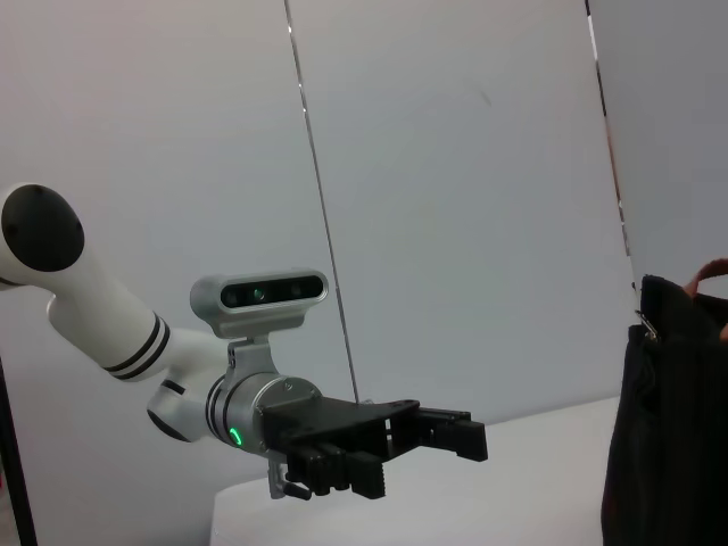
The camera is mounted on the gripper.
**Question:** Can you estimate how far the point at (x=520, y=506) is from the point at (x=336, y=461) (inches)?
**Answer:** Just about 16 in.

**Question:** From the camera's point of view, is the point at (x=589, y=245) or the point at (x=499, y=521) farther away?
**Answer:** That's the point at (x=589, y=245).

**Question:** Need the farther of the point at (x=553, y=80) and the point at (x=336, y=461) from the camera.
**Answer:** The point at (x=553, y=80), it's more distant.

